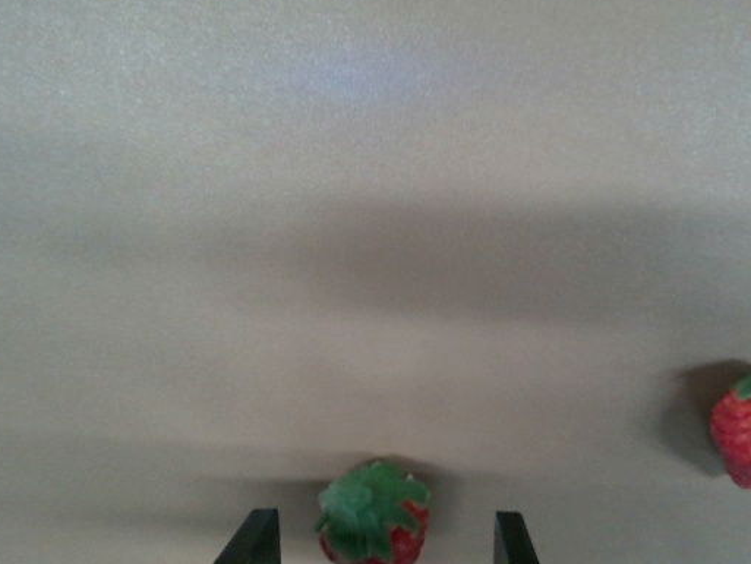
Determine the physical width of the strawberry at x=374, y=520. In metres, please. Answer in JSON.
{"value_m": 0.030}
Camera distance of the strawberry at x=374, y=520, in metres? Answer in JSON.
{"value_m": 0.145}
